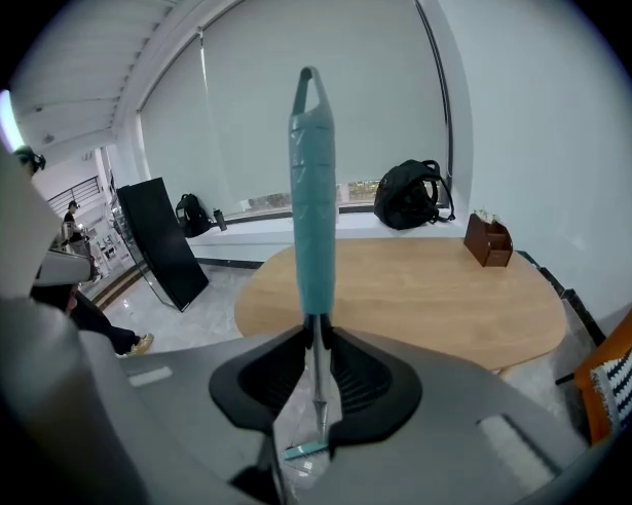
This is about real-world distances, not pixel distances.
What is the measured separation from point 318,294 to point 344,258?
1.447 feet

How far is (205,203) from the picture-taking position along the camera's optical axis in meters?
1.484

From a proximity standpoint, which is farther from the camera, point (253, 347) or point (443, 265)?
point (443, 265)

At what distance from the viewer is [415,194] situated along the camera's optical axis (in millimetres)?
653

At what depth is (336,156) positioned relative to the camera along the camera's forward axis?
35.76 inches

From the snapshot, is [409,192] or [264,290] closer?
[264,290]

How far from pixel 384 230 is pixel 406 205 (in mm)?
189

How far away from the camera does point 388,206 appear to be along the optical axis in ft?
2.395

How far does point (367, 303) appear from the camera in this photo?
34.2 cm

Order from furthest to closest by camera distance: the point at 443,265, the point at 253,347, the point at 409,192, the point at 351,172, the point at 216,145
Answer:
the point at 216,145
the point at 351,172
the point at 409,192
the point at 443,265
the point at 253,347

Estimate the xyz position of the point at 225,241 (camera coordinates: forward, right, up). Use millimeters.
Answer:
(1379, -873, 104)

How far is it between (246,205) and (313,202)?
174.3 centimetres

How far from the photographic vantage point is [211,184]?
4.311 ft

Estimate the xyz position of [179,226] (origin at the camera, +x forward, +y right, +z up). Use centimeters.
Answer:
(108.0, -117.8, 22.6)

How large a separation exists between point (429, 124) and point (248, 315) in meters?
1.280

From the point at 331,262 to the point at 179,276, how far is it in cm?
153.7

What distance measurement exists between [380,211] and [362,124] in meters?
0.558

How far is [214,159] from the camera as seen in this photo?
1.155 metres

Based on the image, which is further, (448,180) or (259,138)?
(259,138)

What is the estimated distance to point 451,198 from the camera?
0.654 meters

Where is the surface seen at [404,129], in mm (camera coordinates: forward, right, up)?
(700, 521, 730)

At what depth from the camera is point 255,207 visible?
5.237 feet

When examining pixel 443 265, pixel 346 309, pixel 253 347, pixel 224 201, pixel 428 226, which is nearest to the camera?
pixel 253 347
